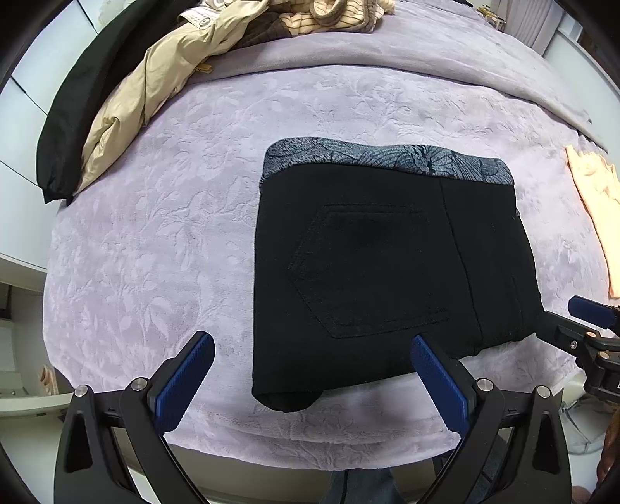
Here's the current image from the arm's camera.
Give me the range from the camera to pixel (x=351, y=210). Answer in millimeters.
Roughly 169 millimetres
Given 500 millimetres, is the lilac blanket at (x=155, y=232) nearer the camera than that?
Yes
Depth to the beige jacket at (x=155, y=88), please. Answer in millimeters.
Roughly 248 millimetres
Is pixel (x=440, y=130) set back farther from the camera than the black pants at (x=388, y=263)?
Yes
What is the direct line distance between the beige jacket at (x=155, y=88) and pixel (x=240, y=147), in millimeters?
Roughly 219 millimetres
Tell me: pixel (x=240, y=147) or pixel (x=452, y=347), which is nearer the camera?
Pixel (x=452, y=347)
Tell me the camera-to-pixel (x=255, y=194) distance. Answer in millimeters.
Roughly 255 millimetres
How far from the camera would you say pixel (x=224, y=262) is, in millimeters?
Roughly 241 millimetres
